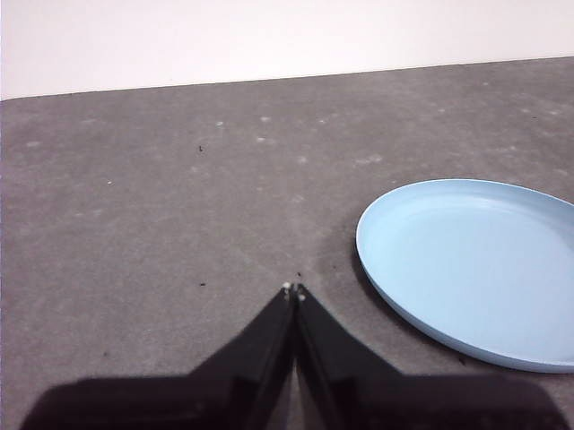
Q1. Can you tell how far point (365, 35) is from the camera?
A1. About 0.742 metres

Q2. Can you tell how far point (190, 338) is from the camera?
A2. About 0.264 metres

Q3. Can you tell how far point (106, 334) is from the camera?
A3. About 0.267 metres

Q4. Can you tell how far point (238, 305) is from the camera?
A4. About 0.288 metres

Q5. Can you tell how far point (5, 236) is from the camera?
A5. About 0.356 metres

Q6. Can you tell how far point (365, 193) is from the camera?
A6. About 0.414 metres

